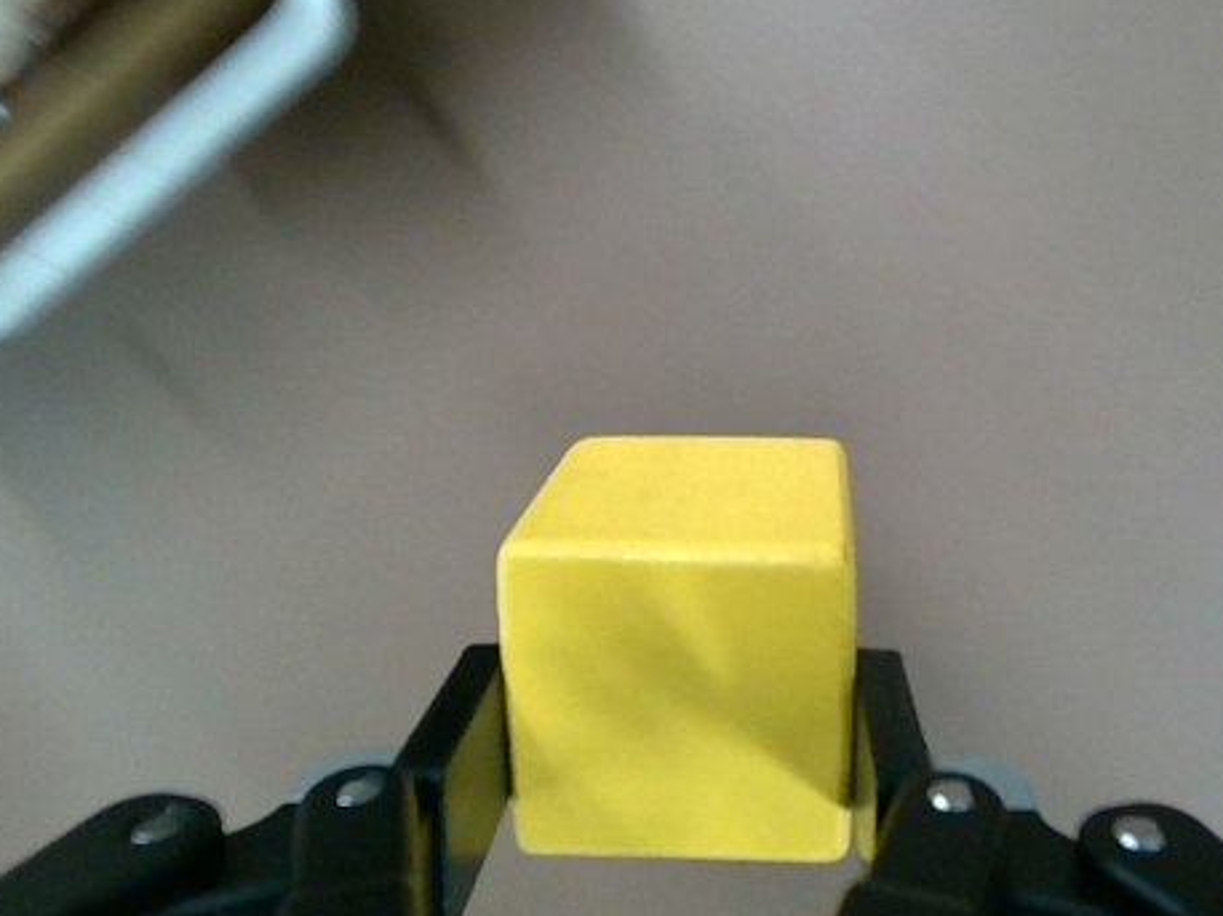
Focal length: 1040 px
- Loading items starting from the right side of the image, is the handle loaded after or before the block at pixel (679, 644)?
- After.
- If tape were laid horizontally from the left edge of the picture, which would it reach only using more tape, the handle or the block at pixel (679, 644)?
- The block.
- In a top-to-bottom list of what's in the photo, would the block at pixel (679, 644) be placed ahead of the handle?
- No.
- Is it false that the handle is closer to the camera than the block at pixel (679, 644)?
- Yes.
- Discarding the one that sits lower in the picture, which of the block at pixel (679, 644) or the handle is kept?
- The handle.
